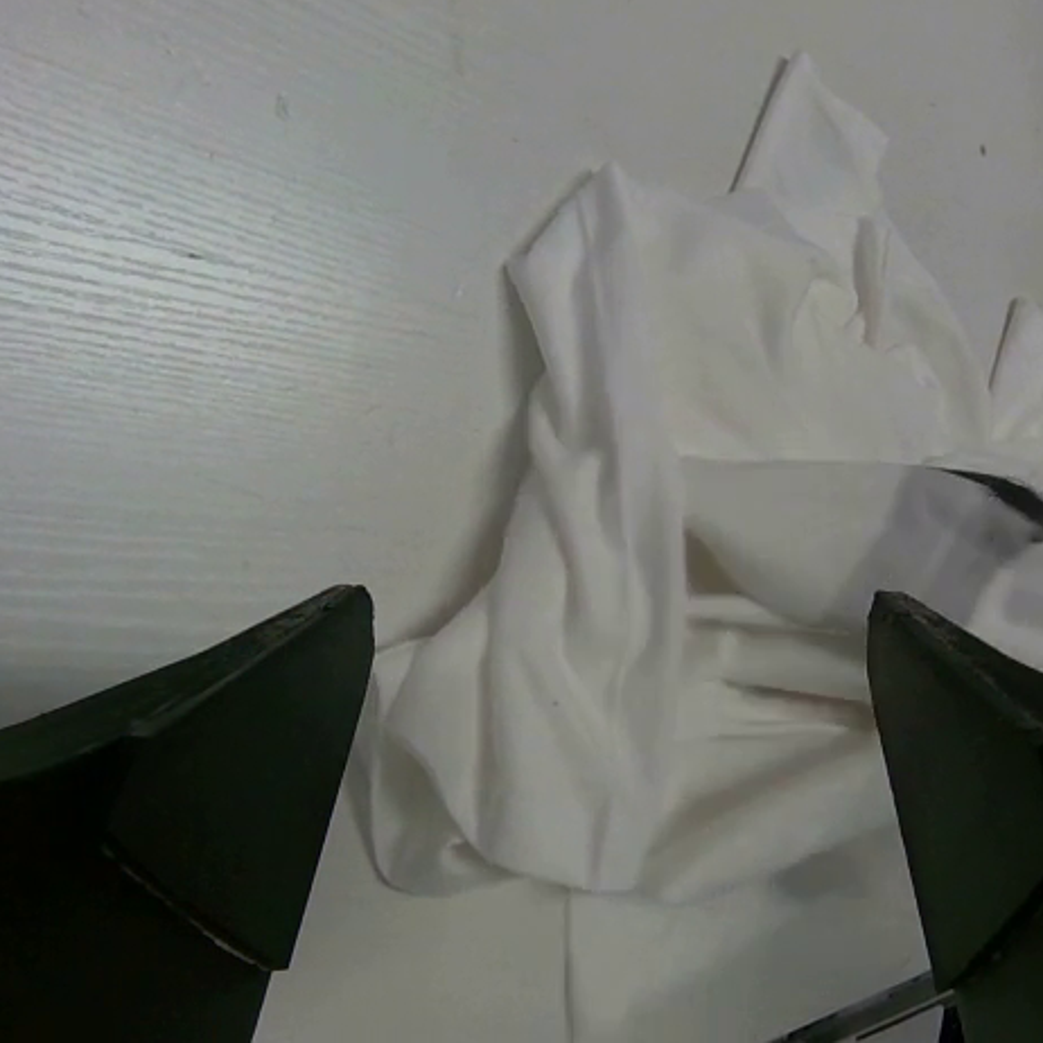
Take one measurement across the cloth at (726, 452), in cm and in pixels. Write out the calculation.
Actual size ~ 26.4 cm
Edges: (637, 186), (857, 839)
Apparent size = sqrt((857 - 637)**2 + (839 - 186)**2) = 689 px
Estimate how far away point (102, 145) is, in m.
0.22
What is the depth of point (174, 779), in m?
0.09
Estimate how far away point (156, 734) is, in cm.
8.7
